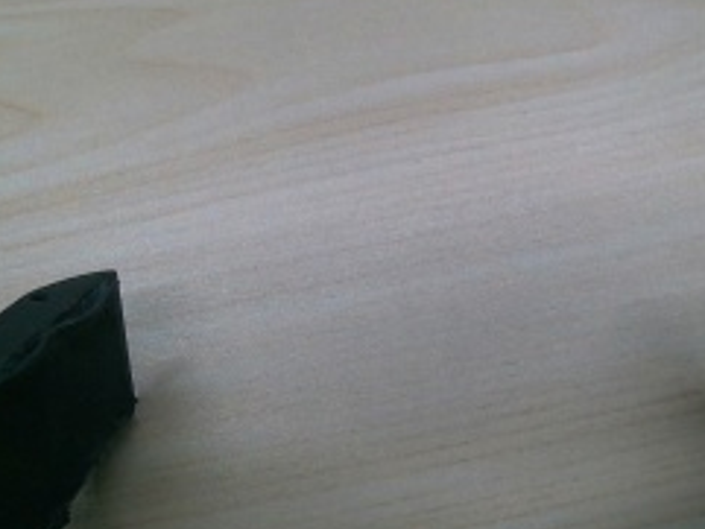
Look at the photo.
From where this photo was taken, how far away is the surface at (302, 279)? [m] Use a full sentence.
From the viewpoint of this photo, the surface at (302, 279) is 0.110 m away.
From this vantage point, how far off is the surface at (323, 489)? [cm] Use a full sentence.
Relative to the camera, the surface at (323, 489) sits at a depth of 9.4 cm.
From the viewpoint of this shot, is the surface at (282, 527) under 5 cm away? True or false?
false
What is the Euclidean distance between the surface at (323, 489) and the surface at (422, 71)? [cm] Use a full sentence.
The direct distance between the surface at (323, 489) and the surface at (422, 71) works out to 8.3 cm.
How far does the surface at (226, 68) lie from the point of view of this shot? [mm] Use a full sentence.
The surface at (226, 68) sits 132 mm from the camera.
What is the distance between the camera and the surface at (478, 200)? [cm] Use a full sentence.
The depth of the surface at (478, 200) is 11.5 cm.
